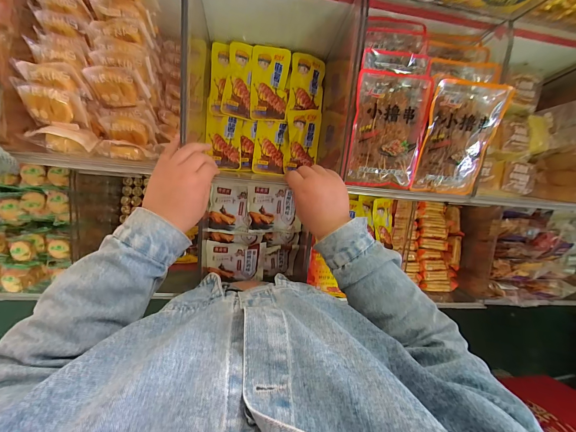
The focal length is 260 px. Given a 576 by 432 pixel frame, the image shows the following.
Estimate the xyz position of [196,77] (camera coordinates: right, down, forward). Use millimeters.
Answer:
(-171, -259, 488)

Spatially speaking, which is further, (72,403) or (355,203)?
(355,203)

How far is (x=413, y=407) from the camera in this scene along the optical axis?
19.9cm

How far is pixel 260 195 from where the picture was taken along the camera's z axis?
62.0 cm

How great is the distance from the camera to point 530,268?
69.6 cm

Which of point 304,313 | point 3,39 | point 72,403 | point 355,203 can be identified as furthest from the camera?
point 355,203

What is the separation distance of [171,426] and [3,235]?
23.80 inches

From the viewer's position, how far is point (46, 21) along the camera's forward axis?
383 millimetres

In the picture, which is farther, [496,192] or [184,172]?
[496,192]

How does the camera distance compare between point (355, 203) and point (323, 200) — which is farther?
point (355, 203)

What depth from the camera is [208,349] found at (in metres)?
0.235

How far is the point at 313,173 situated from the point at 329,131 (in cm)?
20.5

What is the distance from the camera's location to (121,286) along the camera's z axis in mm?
307

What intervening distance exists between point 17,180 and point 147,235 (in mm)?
418

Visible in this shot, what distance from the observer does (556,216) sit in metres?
0.774

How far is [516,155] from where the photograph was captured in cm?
55.6

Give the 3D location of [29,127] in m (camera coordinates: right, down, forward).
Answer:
(-0.390, -0.134, 0.394)

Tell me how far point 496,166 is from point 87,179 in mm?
902

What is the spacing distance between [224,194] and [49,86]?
345mm

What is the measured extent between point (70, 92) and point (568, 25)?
81.6cm

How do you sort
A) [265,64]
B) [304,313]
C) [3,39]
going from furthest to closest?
[265,64] → [3,39] → [304,313]

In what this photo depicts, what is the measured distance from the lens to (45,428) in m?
0.182

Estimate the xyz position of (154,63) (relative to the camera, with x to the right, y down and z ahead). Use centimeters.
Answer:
(-24.4, -27.9, 47.8)
